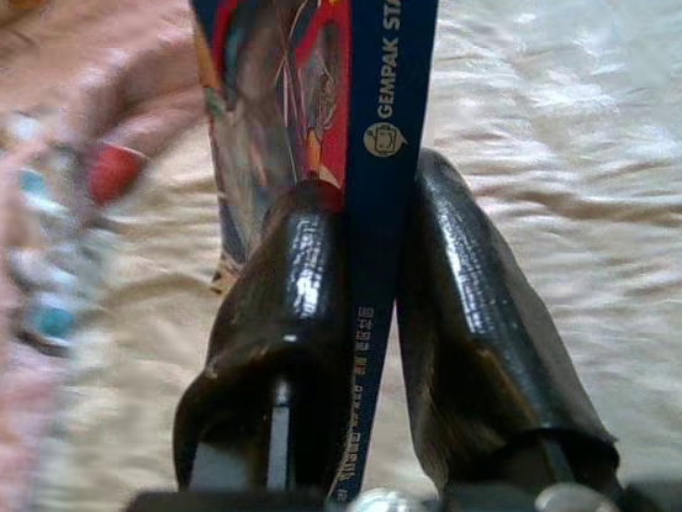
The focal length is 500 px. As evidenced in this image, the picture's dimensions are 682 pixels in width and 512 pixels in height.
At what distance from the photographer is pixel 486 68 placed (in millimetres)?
575

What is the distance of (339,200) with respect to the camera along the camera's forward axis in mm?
73

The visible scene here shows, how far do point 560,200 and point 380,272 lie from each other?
0.418 meters

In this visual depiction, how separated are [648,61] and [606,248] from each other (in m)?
0.281

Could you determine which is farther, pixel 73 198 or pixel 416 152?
pixel 73 198

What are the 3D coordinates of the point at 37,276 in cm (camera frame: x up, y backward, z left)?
(-1.7, -40.4, 24.7)

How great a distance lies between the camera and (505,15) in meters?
0.634

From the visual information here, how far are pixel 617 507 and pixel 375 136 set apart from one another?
0.054 metres

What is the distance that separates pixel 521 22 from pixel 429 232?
2.170 feet

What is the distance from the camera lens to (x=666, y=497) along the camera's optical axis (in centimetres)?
5.3

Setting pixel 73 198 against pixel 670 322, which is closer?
pixel 670 322

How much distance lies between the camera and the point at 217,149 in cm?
21.4

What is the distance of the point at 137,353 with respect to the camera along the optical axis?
15.96 inches

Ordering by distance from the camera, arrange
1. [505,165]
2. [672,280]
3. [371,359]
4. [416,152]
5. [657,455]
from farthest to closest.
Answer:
[505,165] > [672,280] > [657,455] > [371,359] > [416,152]

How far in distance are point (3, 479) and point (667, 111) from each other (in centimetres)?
65.4

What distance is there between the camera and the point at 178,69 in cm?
56.0

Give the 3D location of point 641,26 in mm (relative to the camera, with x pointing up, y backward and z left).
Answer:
(276, -582, -361)

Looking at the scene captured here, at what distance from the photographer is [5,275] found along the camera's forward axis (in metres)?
0.401

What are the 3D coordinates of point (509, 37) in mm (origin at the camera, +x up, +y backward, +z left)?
(270, -606, -209)

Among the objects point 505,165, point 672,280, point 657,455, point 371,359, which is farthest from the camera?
point 505,165

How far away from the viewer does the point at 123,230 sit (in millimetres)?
489

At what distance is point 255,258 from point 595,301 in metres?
0.380

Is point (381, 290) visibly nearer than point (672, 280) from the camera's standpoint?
Yes
